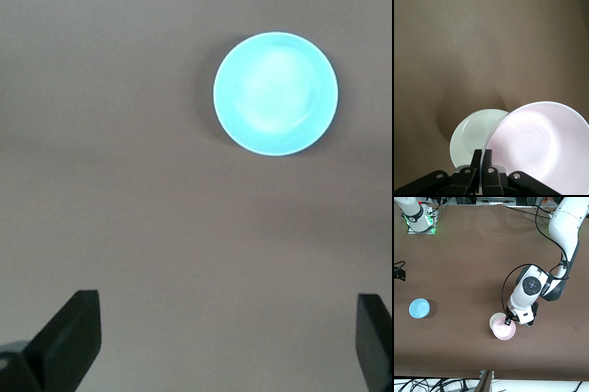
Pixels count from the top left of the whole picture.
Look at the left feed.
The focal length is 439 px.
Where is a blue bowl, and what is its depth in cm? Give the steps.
Pixel: (273, 93)
Edges: (212, 94), (338, 94)
Span in pixels = 338 - 212 = 126 px
True span: about 12.2 cm
Distance = focal length * true span / span in pixels = 439 * 12.2 / 126 = 42.5 cm
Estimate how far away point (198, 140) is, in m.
0.478
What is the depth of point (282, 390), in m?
0.546
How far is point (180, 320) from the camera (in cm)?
52.7
